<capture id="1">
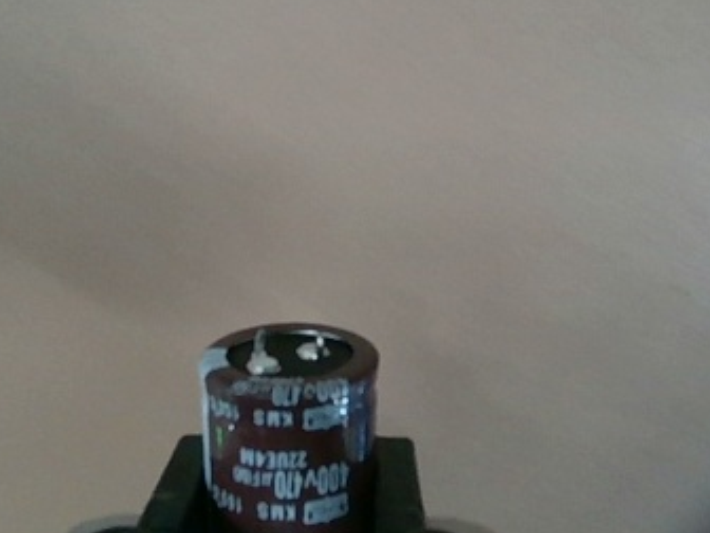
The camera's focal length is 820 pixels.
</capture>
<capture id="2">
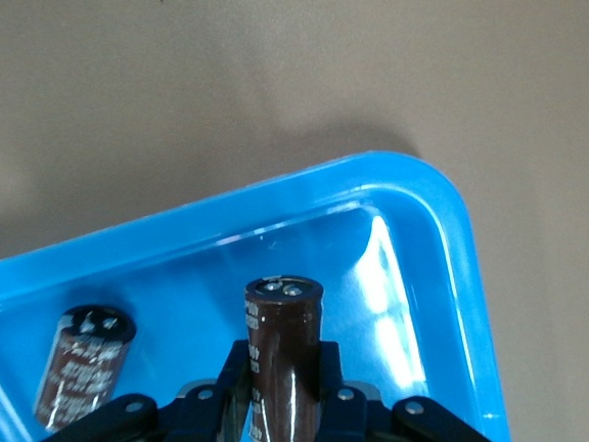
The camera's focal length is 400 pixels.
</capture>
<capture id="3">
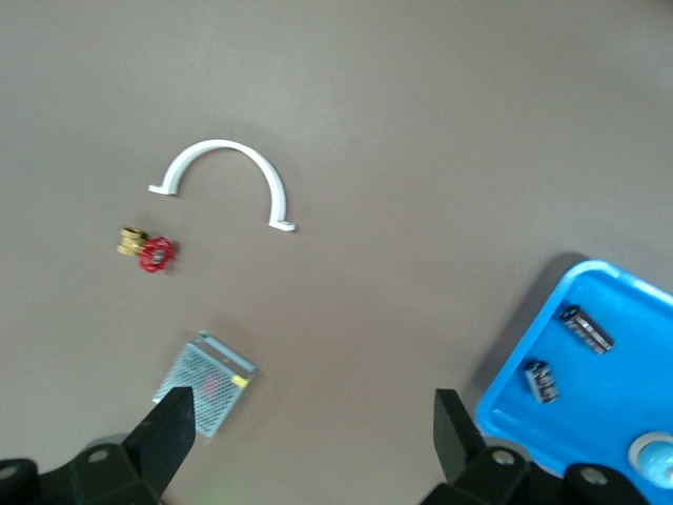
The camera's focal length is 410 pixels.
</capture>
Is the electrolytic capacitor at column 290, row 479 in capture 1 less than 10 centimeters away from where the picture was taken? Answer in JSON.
{"answer": false}
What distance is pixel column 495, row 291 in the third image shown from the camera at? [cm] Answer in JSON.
{"answer_cm": 52.9}
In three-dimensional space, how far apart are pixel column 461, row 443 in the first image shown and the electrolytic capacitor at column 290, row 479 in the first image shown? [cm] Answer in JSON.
{"answer_cm": 12.3}
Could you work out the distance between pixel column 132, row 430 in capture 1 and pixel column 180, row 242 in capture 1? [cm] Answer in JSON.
{"answer_cm": 6.2}
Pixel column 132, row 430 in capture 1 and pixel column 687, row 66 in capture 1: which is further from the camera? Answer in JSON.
{"answer": "pixel column 132, row 430 in capture 1"}
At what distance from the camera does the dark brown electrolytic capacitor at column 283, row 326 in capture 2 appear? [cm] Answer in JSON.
{"answer_cm": 13.6}
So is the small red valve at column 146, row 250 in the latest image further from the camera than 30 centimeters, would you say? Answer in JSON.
{"answer": true}
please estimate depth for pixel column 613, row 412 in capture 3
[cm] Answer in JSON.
{"answer_cm": 53.0}
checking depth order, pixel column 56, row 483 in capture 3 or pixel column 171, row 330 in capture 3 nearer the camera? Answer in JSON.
{"answer": "pixel column 56, row 483 in capture 3"}
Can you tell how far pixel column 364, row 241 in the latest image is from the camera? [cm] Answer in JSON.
{"answer_cm": 54.0}
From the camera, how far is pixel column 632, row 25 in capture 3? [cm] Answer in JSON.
{"answer_cm": 45.9}
